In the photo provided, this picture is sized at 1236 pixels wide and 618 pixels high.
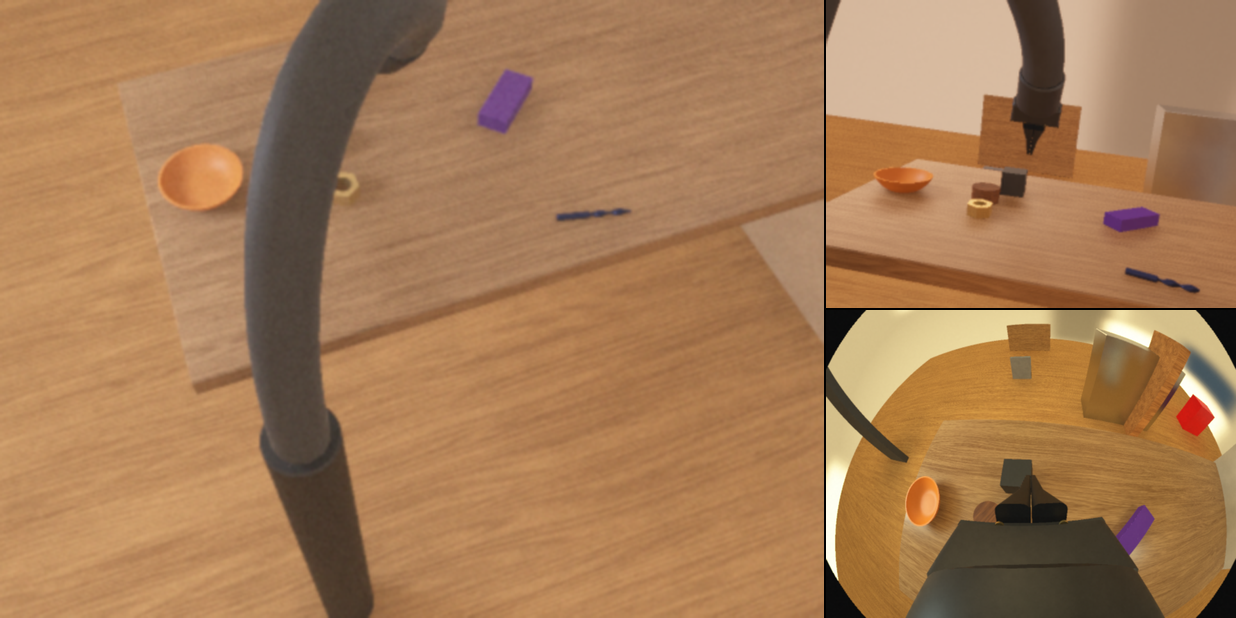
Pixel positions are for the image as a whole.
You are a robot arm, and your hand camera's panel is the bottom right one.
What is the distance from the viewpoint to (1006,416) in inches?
52.17

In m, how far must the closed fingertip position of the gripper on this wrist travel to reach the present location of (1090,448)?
0.193

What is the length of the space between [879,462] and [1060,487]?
245.6cm

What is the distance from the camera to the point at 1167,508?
210 mm

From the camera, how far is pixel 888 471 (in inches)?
43.95

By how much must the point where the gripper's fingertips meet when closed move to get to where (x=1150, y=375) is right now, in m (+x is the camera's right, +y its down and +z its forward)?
(0.951, -0.721, 0.502)

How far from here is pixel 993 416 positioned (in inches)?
52.66

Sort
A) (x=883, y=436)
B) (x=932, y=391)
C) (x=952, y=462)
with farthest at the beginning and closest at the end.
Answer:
(x=932, y=391)
(x=883, y=436)
(x=952, y=462)

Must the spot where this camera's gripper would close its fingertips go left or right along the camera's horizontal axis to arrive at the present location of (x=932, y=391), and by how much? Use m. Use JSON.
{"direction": "left", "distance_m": 1.722}

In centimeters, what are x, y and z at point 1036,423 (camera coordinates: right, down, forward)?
(1.3, -9.6, 32.7)

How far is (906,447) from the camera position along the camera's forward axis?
4.116 feet

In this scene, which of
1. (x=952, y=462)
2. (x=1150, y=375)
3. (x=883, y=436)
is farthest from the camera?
(x=883, y=436)

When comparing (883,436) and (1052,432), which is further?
(883,436)

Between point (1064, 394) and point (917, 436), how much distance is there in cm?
185.5

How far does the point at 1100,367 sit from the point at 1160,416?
1.481 metres

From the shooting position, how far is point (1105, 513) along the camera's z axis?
226 mm

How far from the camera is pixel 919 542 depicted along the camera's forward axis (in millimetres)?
205

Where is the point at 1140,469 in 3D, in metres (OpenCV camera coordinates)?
(0.260, 0.013, 0.261)

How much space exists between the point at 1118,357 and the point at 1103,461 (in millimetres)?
965

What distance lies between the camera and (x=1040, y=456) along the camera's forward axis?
0.940ft

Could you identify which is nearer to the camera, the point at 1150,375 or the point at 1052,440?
the point at 1052,440

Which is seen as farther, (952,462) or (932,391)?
(932,391)

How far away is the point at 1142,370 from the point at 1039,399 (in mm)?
1092

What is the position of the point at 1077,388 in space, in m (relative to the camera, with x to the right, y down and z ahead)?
(0.577, -0.949, 1.529)

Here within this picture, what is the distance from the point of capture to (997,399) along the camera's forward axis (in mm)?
1471

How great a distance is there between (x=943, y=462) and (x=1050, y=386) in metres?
1.644
